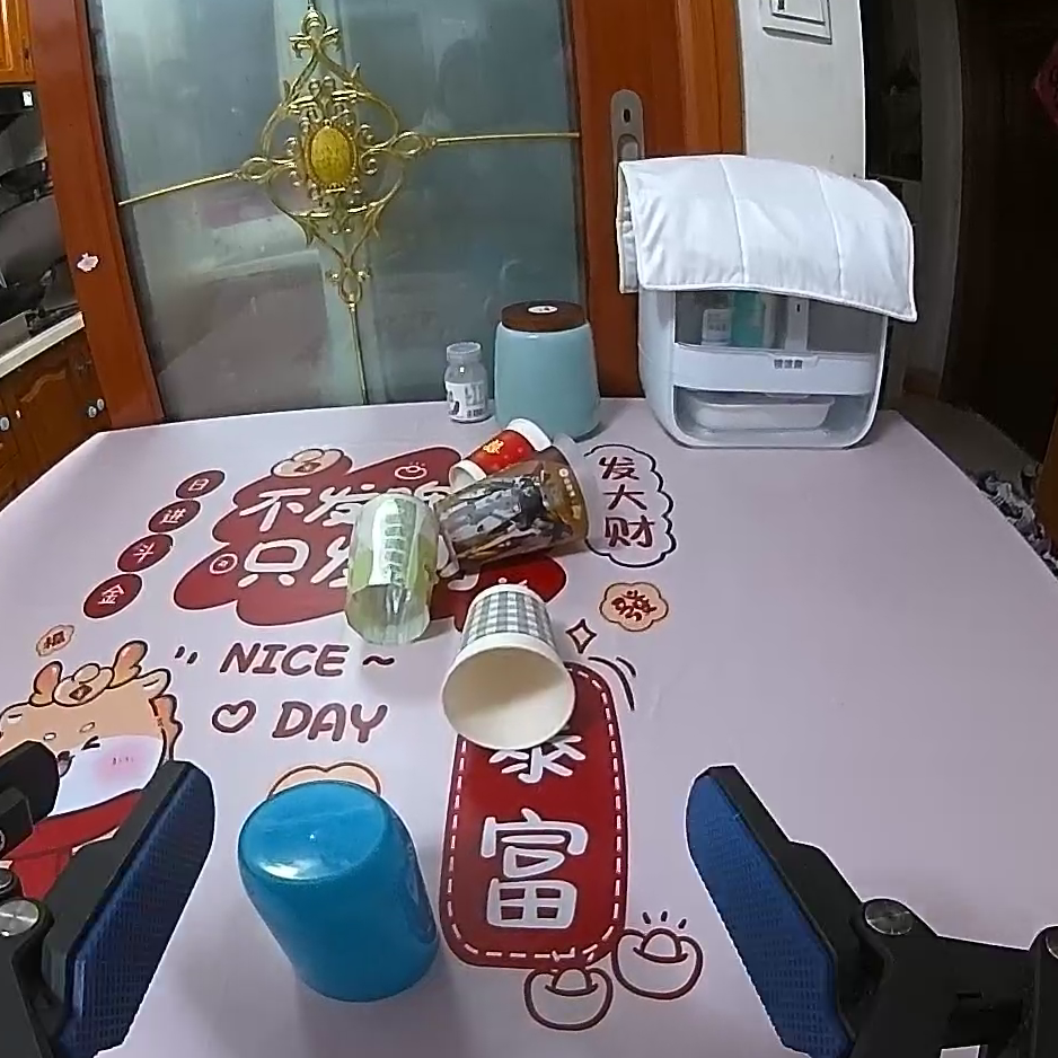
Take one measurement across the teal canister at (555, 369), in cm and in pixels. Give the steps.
Actual size ≈ 10.5 cm
Endpoints: (494, 369), (596, 369)
Size in the image = 596 - 494 = 102 px
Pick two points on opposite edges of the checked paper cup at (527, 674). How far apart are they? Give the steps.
Actual size ≈ 6.8 cm
Endpoints: (460, 650), (574, 692)
Size in the image = sqrt((574 - 460)^2 + (692 - 650)^2) = 121 px
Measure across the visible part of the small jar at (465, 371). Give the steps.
Actual size ≈ 9.4 cm
Endpoints: (463, 341), (469, 422)
Size in the image = sqrt((469 - 463)^2 + (422 - 341)^2) = 81 px
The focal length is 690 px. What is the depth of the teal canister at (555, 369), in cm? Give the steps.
Depth = focal length * actual size / size in the image = 690 * 10.5 / 102 = 71.0 cm
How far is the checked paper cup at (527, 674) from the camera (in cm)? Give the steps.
Depth = focal length * actual size / size in the image = 690 * 6.8 / 121 = 38.8 cm
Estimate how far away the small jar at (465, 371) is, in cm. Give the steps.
Depth = focal length * actual size / size in the image = 690 * 9.4 / 81 = 80.1 cm
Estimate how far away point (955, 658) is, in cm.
40.4
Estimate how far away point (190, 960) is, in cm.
29.7
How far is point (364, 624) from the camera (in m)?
0.472
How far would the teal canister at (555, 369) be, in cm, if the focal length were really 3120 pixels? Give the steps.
Depth = focal length * actual size / size in the image = 3120 * 10.5 / 102 = 321.2 cm
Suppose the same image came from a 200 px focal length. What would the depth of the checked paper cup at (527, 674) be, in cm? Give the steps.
Depth = focal length * actual size / size in the image = 200 * 6.8 / 121 = 11.2 cm
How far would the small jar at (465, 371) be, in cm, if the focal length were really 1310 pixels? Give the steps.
Depth = focal length * actual size / size in the image = 1310 * 9.4 / 81 = 152.0 cm
